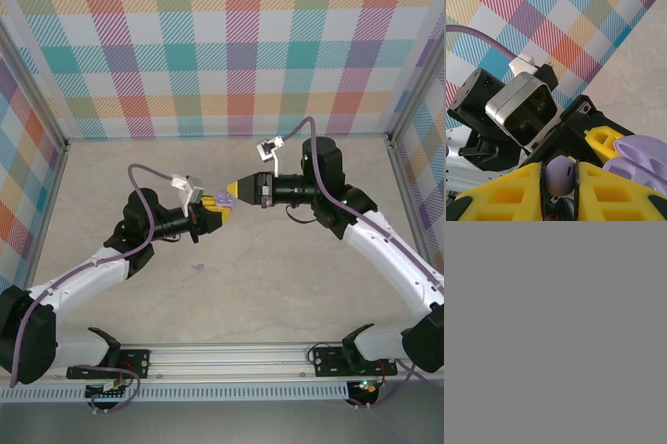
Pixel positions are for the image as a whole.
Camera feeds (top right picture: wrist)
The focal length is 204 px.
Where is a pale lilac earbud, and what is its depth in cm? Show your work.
Position in the image: (562, 175)
Edges: (559, 196), (560, 155)
Span in the image = √((560 - 559)² + (196 - 155)²) = 41 px
Actual span ≈ 1.7 cm
Distance = focal length × actual span / span in the image = 204 × 1.7 / 41 = 8.5 cm
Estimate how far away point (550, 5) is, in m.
0.645
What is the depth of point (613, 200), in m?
0.070
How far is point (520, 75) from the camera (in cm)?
14.3
